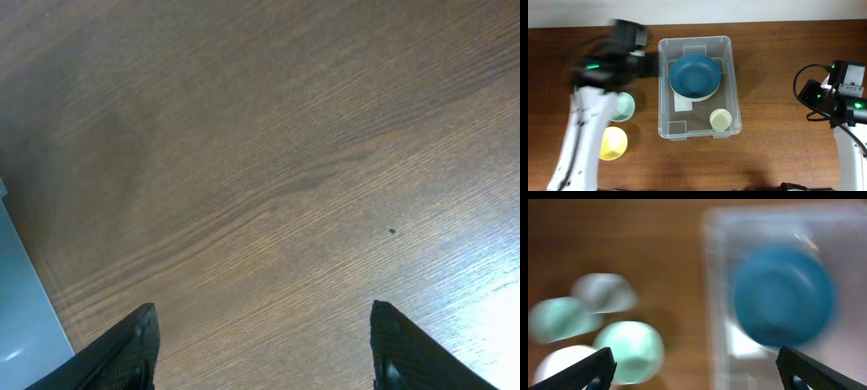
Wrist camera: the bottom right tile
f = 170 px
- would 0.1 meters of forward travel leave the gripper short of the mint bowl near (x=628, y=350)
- yes
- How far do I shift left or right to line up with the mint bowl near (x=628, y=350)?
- The lateral shift required before the jaws line up with the mint bowl near (x=628, y=350) is 0.154 meters to the left.
